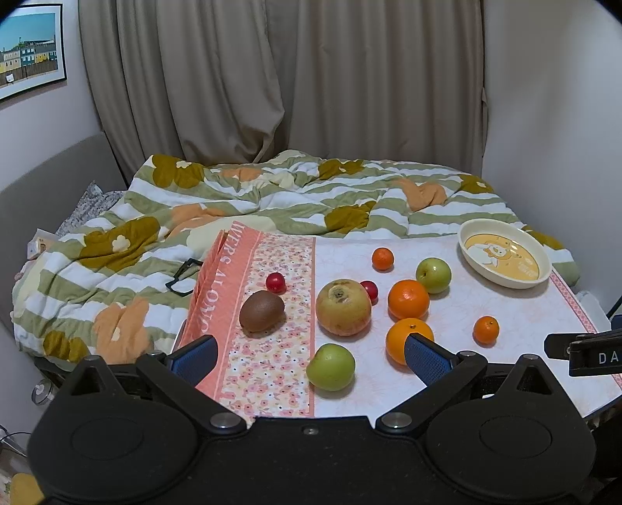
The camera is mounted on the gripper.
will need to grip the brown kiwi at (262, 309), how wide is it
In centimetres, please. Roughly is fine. About 5 centimetres across.
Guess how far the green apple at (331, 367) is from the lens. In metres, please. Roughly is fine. The green apple at (331, 367) sits about 0.29 metres away.
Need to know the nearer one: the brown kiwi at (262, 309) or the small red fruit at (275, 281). I'd say the brown kiwi.
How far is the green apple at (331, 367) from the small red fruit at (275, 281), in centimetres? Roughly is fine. Looks like 18 centimetres.
